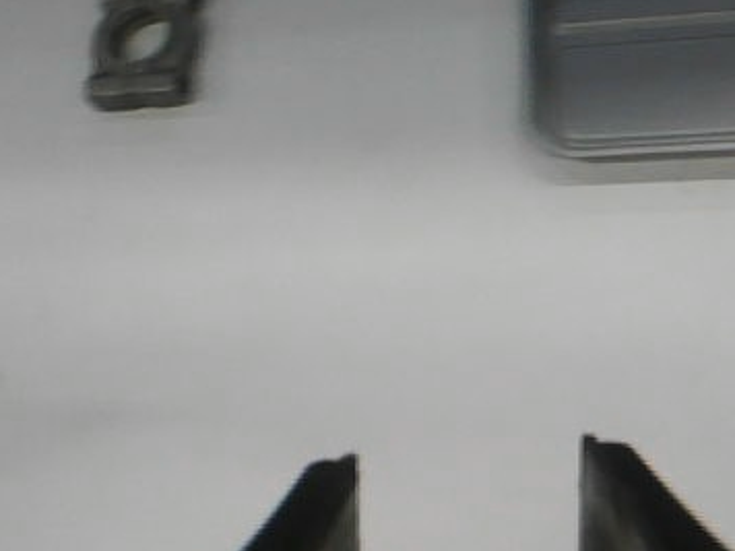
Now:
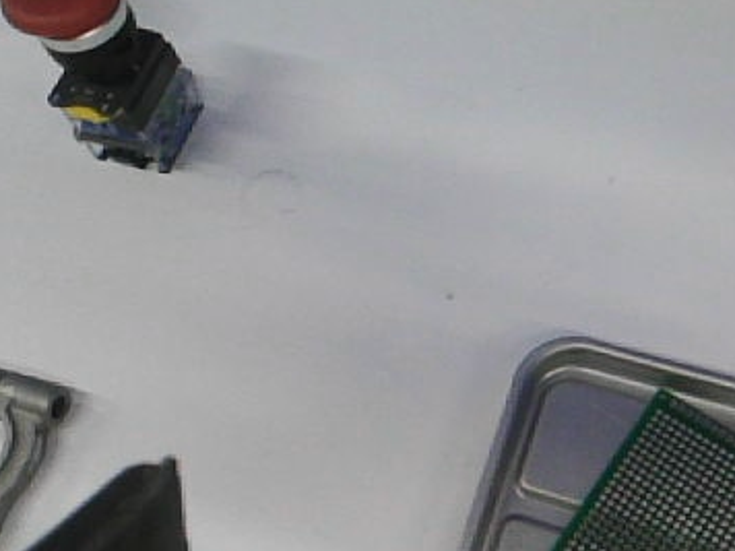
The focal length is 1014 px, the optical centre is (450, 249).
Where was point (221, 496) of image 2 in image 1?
[337, 10]
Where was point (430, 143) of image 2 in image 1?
out of view
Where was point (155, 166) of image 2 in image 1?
out of view
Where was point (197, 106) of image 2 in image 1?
out of view
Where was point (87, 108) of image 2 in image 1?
out of view
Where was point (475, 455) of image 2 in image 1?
out of view
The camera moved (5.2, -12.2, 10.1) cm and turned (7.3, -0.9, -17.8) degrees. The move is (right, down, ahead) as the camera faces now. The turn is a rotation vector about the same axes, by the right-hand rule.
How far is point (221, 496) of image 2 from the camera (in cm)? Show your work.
In image 1: (337, 10)
Lens distortion: small
Without the rotation = (337, 10) rotated by (-7.3, 0.9, 17.8) degrees = (412, 121)
Disparity in y = 121 − 496 = -375 px
Pixels from centre = 121 − 249 = -128 px
Depth = (focal length × move down − pixels from centre × move ahead) / disparity = (1014 × (-12.2) − (-128) × 10.1) / (-375) = (-12370.8 − (-1292.8)) / (-375) = -11078 / (-375) = 29.5 cm
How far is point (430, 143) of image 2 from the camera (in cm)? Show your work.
In image 1: out of view, so can't triangulate
Depth by eye ≈ 35.8 cm
